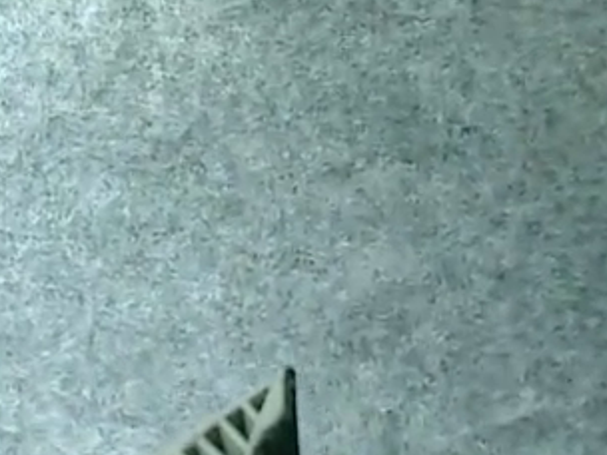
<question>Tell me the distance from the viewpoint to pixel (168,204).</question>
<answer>Close to 210mm.</answer>
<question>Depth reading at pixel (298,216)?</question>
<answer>Estimated at 204mm.</answer>
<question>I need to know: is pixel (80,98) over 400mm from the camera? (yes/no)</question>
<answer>no</answer>
